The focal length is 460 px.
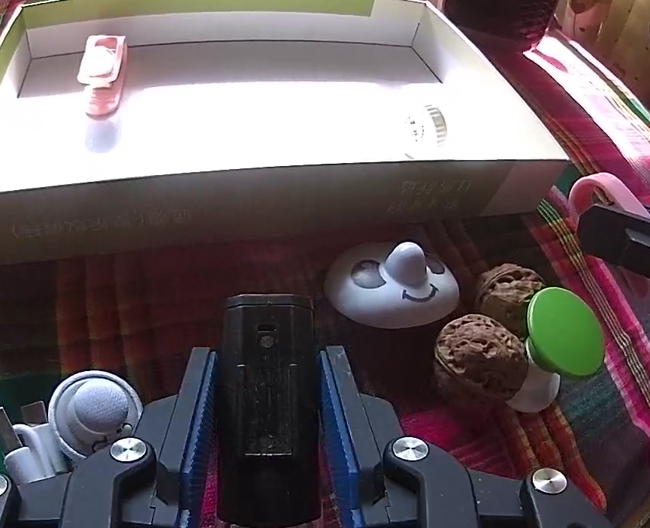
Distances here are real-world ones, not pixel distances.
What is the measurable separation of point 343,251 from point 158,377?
0.079 meters

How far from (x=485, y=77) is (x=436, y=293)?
0.144 m

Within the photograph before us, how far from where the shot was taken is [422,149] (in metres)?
0.200

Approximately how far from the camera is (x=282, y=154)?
19.2 cm

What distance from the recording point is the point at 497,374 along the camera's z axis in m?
0.127

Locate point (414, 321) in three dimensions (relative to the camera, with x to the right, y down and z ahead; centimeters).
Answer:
(2.7, 1.7, 13.8)

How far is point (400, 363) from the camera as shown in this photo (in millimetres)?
149

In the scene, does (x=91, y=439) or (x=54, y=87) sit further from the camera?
(x=54, y=87)

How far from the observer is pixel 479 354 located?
4.99 inches

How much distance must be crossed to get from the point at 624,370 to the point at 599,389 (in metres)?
0.022

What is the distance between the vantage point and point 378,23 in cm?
25.8

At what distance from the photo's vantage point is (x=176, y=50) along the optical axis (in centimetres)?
22.4

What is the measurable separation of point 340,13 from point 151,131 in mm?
140

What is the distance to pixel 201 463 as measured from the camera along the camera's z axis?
3.42 inches

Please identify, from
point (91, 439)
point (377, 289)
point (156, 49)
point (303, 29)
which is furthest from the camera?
point (303, 29)

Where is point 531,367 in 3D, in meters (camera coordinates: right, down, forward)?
(0.070, 0.035, 0.143)

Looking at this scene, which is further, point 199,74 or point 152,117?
point 199,74

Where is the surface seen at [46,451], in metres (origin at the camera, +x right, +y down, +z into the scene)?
(-0.071, 0.050, 0.098)

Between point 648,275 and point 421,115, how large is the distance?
0.116m

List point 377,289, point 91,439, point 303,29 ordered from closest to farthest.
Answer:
point 91,439
point 377,289
point 303,29

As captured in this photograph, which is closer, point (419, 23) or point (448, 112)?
point (448, 112)

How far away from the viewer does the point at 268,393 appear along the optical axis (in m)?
0.108

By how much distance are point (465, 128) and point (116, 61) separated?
0.181 m
